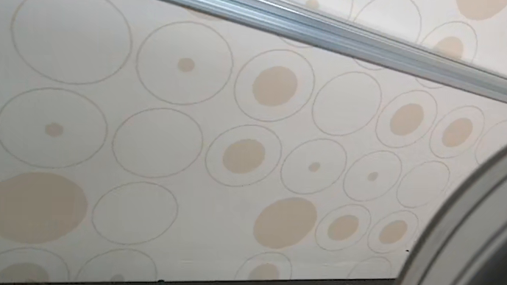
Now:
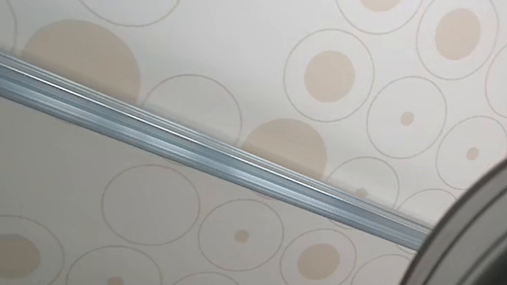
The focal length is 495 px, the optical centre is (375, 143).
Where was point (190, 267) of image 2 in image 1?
[136, 104]
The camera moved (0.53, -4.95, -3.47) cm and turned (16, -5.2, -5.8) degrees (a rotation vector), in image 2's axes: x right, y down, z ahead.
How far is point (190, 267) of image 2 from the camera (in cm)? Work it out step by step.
In image 1: (136, 104)
Lens distortion: small, but non-square pixels can throw off triangulation
Depth by eye ≈ 62.1 cm
